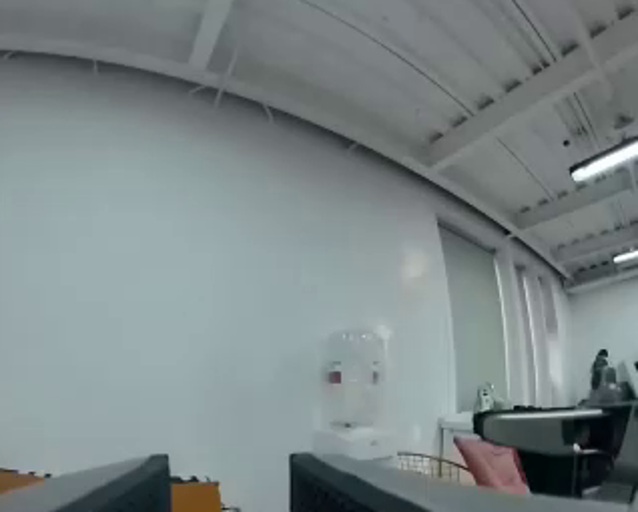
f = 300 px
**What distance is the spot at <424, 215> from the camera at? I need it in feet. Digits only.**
9

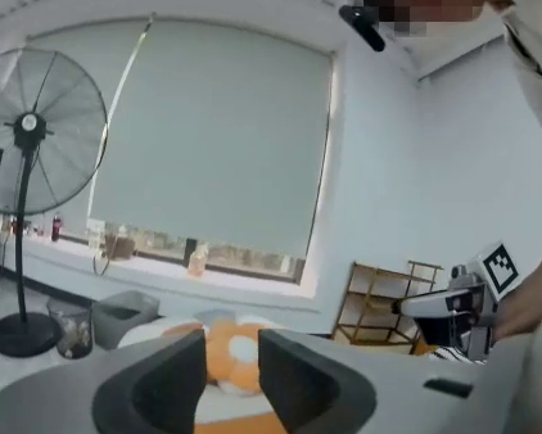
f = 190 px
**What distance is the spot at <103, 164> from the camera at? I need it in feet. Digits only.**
4

